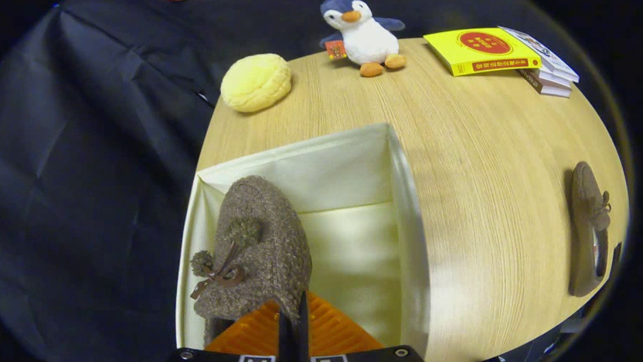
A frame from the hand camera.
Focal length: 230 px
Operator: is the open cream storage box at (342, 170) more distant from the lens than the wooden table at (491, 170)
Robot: No
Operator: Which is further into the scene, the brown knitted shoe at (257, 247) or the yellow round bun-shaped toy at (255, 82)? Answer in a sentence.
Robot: Between the brown knitted shoe at (257, 247) and the yellow round bun-shaped toy at (255, 82), the object deeper in the scene is the yellow round bun-shaped toy.
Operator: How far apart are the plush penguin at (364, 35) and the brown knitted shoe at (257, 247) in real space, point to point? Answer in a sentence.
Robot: Between the plush penguin at (364, 35) and the brown knitted shoe at (257, 247), the distance is 47.2cm.
